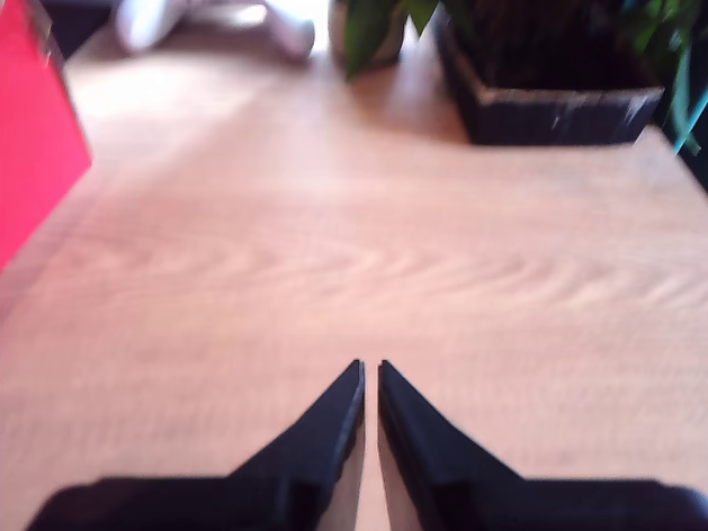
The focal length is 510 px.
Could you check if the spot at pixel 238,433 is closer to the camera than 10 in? Yes.
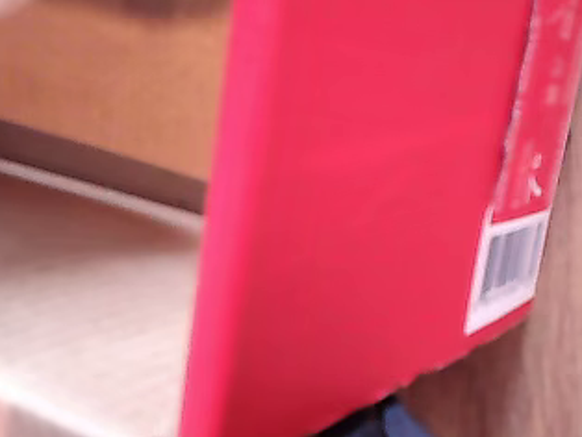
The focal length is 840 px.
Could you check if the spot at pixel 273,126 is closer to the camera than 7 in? Yes.
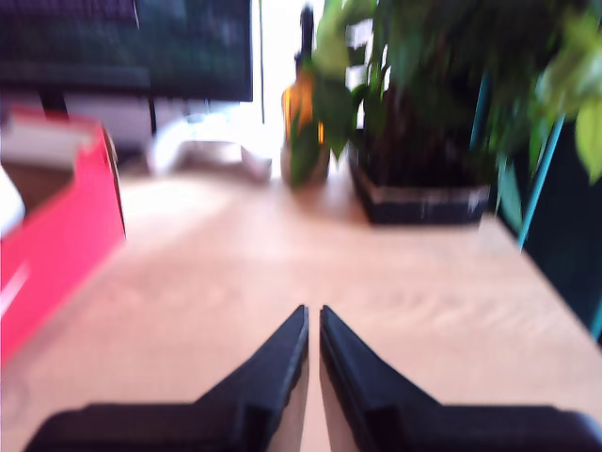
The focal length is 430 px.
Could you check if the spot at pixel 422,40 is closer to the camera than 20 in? Yes.
